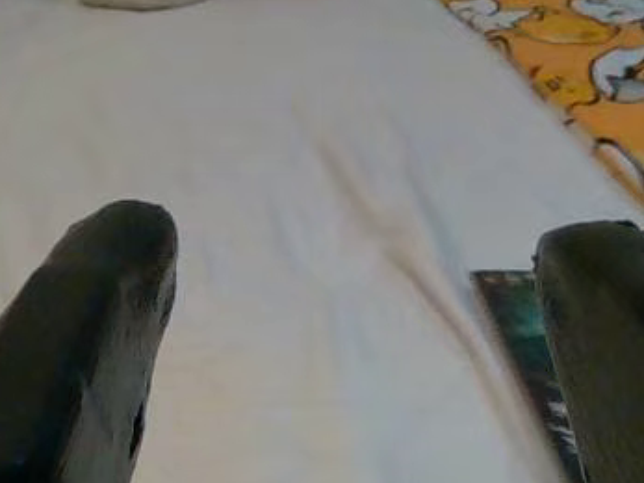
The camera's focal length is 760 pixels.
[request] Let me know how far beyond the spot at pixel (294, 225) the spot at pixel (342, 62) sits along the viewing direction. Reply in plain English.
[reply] Around 32.2 cm, I think.
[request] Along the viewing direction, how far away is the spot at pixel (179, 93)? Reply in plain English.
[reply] The spot at pixel (179, 93) sits about 82.2 cm away.
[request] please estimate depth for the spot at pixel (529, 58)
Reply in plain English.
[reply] The depth is 87.0 cm.
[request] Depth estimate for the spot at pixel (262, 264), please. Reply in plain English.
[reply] That's 53.2 cm.
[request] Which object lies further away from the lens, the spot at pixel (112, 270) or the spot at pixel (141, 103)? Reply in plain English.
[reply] That would be the spot at pixel (141, 103).
